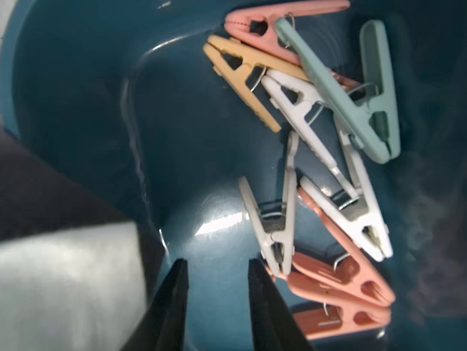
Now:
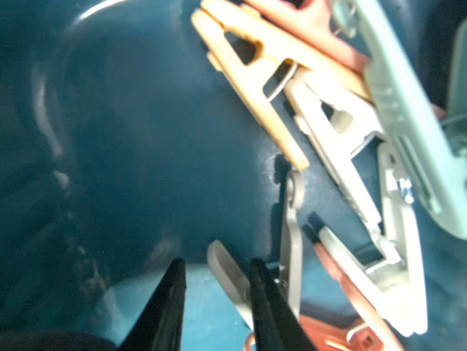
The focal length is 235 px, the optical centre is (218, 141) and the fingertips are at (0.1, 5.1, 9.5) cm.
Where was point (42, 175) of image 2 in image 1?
[125, 148]
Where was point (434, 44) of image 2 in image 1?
[353, 44]
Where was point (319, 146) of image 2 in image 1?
[286, 115]
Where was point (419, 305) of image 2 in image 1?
[381, 231]
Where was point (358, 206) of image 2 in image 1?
[319, 154]
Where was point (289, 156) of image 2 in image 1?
[267, 123]
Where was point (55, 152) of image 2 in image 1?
[130, 135]
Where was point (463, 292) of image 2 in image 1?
[416, 220]
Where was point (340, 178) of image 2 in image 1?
[304, 136]
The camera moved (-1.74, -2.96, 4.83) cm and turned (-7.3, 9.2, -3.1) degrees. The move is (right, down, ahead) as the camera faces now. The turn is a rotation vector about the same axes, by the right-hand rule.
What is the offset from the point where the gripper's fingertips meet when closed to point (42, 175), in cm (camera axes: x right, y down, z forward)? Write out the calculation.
In image 1: (125, 148)
Lens distortion: small
Corrected for the turn = (125, 148) rotated by (7.3, -9.2, 3.1) degrees = (78, 111)
Shift in y = 111 - 175 = -64 px
Pixels from centre = 111 - 141 = -30 px
Depth = (focal length * move down - pixels from centre * move ahead) / shift = (235 * (-2.96) - (-30) * 4.83) / (-64) = (-695.6 - (-144.9)) / (-64) = -550.7 / (-64) = 8.6 cm
Right of the camera = (x - centre x) * depth / focal length = (42 - 218) * 8.6 / 235 = -6.4 cm
Down from the camera = (y - centre y) * depth / focal length = (175 - 141) * 8.6 / 235 = 1.2 cm
Offset = (right, down, depth) - fingertips = (-6.4, 1.2, 8.6) - (0.1, 5.1, 9.5) = (-6.5, -3.9, -0.9) cm
Would the fingertips close on that exact spot? no
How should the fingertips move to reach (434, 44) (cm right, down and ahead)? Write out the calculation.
In image 1: (353, 44)
Lens distortion: small
Corrected for the turn = (353, 44) rotated by (7.3, -9.2, 3.1) degrees = (318, 23)
Shift in x = 318 - 434 = -116 px
Pixels from centre = 318 - 218 = 100 px
Depth = (focal length * move right - pixels from centre * move ahead) / shift = (235 * (-1.74) - 100 * 4.83) / (-116) = (-408.9 - 483) / (-116) = -891.9 / (-116) = 7.7 cm
Right of the camera ≈ 7.1 cm
Down from the camera ≈ -3.0 cm
Offset = (right, down, depth) - fingertips = (7.1, -3.0, 7.7) - (0.1, 5.1, 9.5) = (7.0, -8.1, -1.8) cm
Would the fingertips close on that exact spot? no
